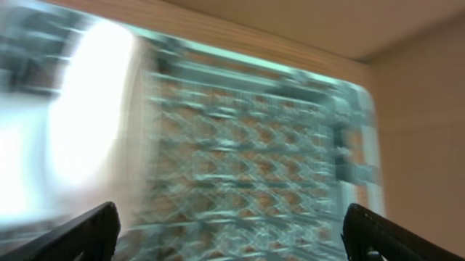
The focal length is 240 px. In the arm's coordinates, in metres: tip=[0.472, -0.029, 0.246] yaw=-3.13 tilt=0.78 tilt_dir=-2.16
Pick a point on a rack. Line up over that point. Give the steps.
Rack: at (254, 159)
Where the gripper would land: (140, 187)
Gap right in the image ≈ 0.168 m
Gap up in the image ≈ 0.040 m
Image right, in the arm's axes = (cos(yaw), sin(yaw)) = (cos(-3.13), sin(-3.13)) = (-1.000, -0.012)
Image up, in the arm's axes = (-sin(yaw), cos(yaw)) = (0.012, -1.000)
Move = gap right × image right + gap up × image up = 0.168 × (-1.000, -0.012) + 0.040 × (0.012, -1.000) = (-0.168, -0.042) m
Goal = tip + move = (0.472, -0.029) + (-0.168, -0.042) = (0.304, -0.071) m
Distance to move = √((-0.168)² + (-0.042)²) = 0.173 m
Lined up already (within 0.02 m)? 0.173 ≥ 0.02, so no
